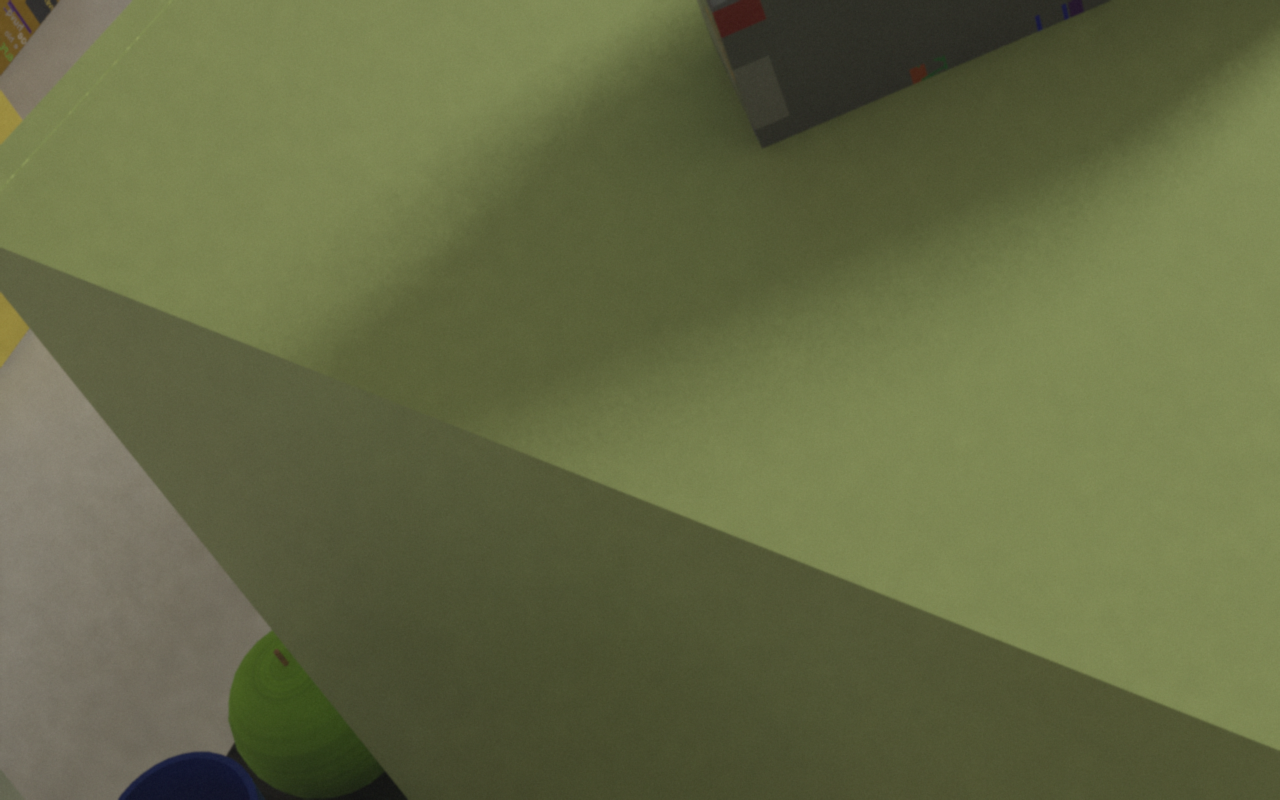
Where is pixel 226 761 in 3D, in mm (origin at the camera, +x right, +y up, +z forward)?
(-162, -142, 876)

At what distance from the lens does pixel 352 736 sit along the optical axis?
0.933 m

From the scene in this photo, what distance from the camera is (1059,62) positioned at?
20.32 inches

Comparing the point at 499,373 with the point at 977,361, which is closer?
the point at 977,361

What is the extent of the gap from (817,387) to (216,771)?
0.480 meters

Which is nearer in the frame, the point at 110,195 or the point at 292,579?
the point at 110,195

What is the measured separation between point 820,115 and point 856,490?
0.350 feet

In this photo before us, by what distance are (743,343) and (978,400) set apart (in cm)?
5.7

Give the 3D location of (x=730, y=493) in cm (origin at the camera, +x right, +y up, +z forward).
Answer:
(1.9, -2.0, 46.9)

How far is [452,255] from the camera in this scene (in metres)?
0.537

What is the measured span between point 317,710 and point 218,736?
4.263 feet

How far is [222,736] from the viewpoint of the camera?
2.181m

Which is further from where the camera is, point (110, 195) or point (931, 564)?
point (110, 195)

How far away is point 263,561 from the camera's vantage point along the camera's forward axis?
693 mm

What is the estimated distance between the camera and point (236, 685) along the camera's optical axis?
0.951 meters

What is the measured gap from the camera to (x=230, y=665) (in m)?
2.232

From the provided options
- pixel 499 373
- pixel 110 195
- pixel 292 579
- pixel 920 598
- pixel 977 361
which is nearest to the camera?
pixel 920 598

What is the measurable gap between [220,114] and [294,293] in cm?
7.6

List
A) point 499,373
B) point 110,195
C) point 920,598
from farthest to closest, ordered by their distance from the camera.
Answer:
point 110,195 → point 499,373 → point 920,598

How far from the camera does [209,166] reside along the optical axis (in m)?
0.584

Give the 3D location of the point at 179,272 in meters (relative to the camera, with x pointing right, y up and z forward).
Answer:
(-0.116, 0.032, 0.563)

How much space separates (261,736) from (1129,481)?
56.9 cm

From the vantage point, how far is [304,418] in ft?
1.836
